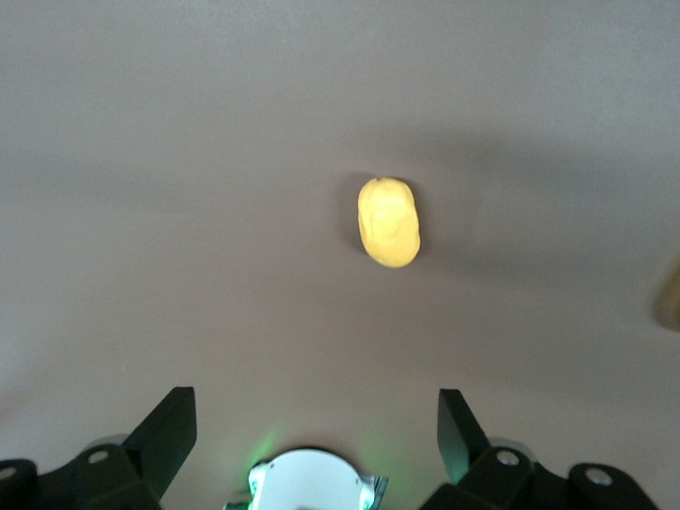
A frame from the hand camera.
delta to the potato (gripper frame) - Right: 5.0 cm, up: 7.8 cm, forward: 19.8 cm.
